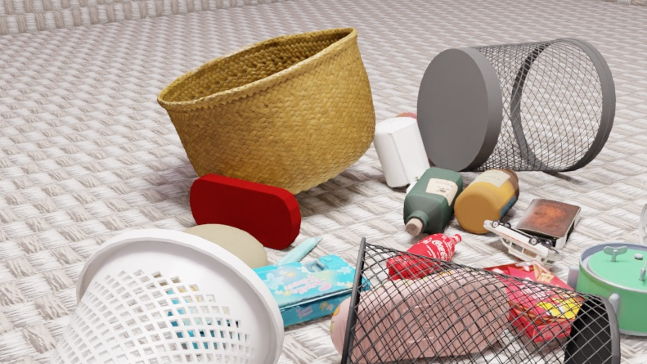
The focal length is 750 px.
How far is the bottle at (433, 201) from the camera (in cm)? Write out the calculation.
Edge pixels: (433, 167), (433, 233)
Real span ≈ 9.5 cm
Span in pixels = 233 − 167 = 66 px
Depth = focal length × real span / span in pixels = 750 × 9.5 / 66 = 108.0 cm
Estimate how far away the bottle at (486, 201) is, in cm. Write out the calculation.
Edge pixels: (460, 226), (515, 173)
Real span ≈ 11.3 cm
Span in pixels = √((515 − 460)² + (226 − 173)²) = 76 px
Depth = focal length × real span / span in pixels = 750 × 11.3 / 76 = 111.5 cm
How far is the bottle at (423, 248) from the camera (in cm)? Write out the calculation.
Edge pixels: (389, 277), (461, 237)
Real span ≈ 10.6 cm
Span in pixels = √((461 − 389)² + (277 − 237)²) = 82 px
Depth = focal length × real span / span in pixels = 750 × 10.6 / 82 = 97.0 cm
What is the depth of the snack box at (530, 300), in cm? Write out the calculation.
Edge pixels: (486, 267), (565, 338)
Real span ≈ 12.0 cm
Span in pixels = √((565 − 486)² + (338 − 267)²) = 106 px
Depth = focal length × real span / span in pixels = 750 × 12.0 / 106 = 84.9 cm
